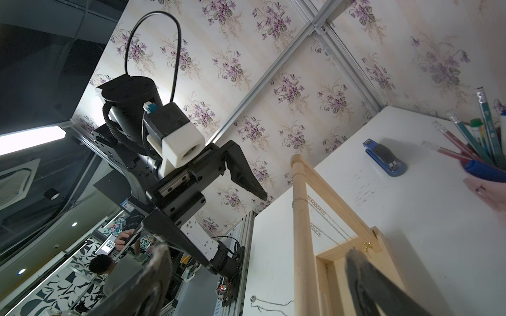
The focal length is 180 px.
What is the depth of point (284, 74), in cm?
71.2
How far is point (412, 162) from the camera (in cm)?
41.5
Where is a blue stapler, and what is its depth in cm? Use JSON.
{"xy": [390, 163], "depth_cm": 42.5}
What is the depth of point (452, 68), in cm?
34.7
